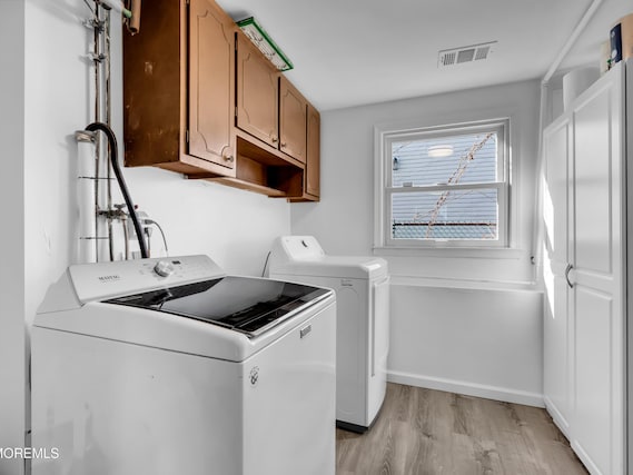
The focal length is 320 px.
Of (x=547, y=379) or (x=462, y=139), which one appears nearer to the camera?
(x=547, y=379)

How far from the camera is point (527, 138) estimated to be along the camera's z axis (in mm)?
2482

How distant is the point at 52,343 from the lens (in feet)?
3.01

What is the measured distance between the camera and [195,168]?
59.3 inches

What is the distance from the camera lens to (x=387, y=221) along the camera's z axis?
2.91 metres

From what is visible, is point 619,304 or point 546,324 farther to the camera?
point 546,324

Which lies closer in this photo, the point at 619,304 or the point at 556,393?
the point at 619,304

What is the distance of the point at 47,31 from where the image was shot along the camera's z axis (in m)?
1.08

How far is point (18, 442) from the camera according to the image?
3.37 feet

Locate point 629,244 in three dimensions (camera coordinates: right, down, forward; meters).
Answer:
(1.31, 0.03, 1.41)

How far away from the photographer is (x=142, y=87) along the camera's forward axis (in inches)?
53.1

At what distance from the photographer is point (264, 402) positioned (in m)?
0.79

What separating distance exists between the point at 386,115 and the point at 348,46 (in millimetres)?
990

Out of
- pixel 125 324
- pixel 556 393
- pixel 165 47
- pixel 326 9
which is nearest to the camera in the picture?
pixel 125 324

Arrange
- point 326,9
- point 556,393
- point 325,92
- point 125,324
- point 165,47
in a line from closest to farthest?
point 125,324 < point 165,47 < point 326,9 < point 556,393 < point 325,92

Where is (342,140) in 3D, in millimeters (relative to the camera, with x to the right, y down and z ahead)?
(230, -891, 2971)

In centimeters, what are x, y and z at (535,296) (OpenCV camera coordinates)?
(154, 41, 233)

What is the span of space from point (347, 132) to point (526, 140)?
1.40 metres

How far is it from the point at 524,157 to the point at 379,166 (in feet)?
3.53

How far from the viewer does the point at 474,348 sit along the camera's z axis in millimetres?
2457

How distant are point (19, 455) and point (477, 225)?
2956mm

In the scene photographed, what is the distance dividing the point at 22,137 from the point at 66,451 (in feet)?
3.23

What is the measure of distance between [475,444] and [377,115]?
2506 mm
